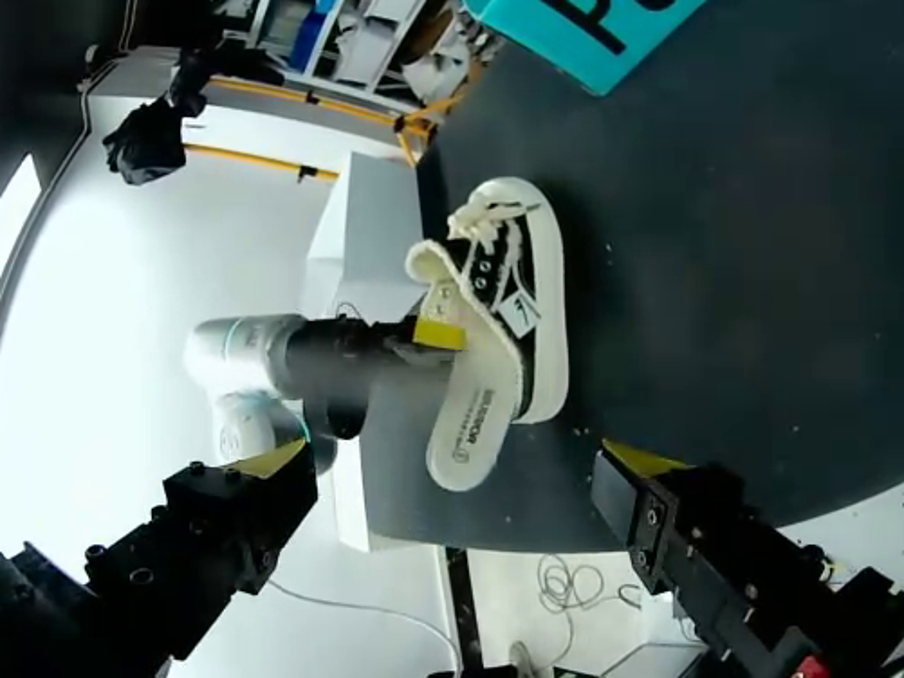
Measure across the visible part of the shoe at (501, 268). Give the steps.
Actual size ≈ 17.5 cm
Endpoints: (459, 209), (568, 364)
Size in pixels = √((568 − 459)² + (364 − 209)²) = 189 px
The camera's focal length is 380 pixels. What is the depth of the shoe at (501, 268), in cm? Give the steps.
Distance = focal length × actual size / size in pixels = 380 × 17.5 / 189 = 35.2 cm
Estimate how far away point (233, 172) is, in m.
1.815
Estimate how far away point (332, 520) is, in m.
1.423
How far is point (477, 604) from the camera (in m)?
1.491
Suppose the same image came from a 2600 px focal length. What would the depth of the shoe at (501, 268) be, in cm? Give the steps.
Distance = focal length × actual size / size in pixels = 2600 × 17.5 / 189 = 240.7 cm
